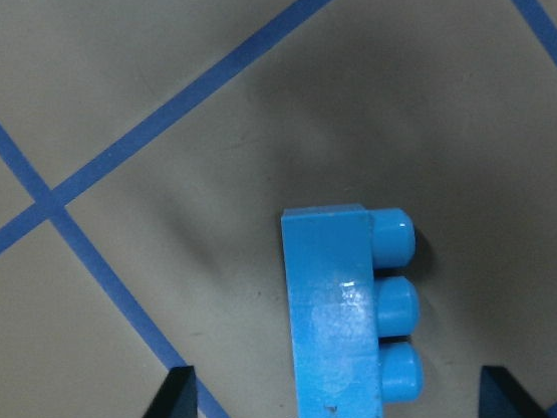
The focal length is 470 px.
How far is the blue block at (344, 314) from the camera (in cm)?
20.6
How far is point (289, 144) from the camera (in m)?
0.222
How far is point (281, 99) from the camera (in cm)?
21.9
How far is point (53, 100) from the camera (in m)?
0.220
